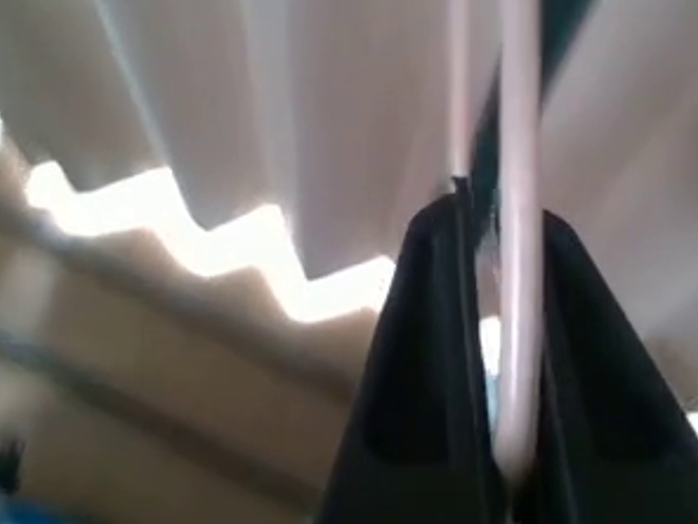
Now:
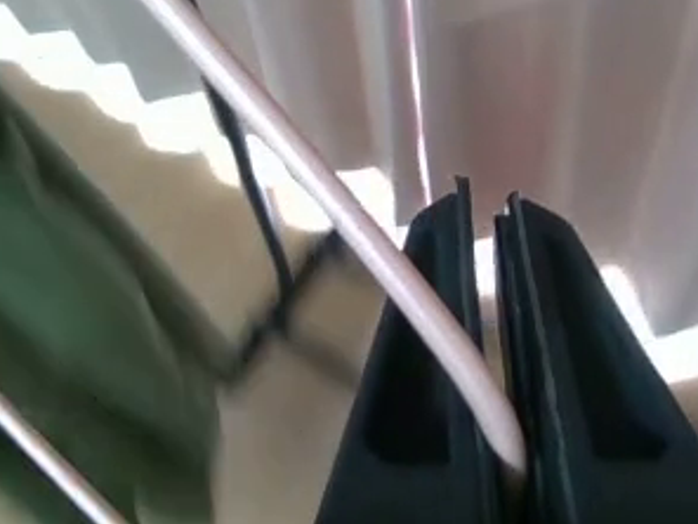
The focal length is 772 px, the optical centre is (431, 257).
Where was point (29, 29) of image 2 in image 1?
out of view
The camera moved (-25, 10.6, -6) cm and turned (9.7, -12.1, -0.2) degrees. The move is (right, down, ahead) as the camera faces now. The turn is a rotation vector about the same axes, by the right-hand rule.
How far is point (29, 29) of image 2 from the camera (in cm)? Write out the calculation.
In image 1: out of view, so can't triangulate
Depth ≈ 124.2 cm
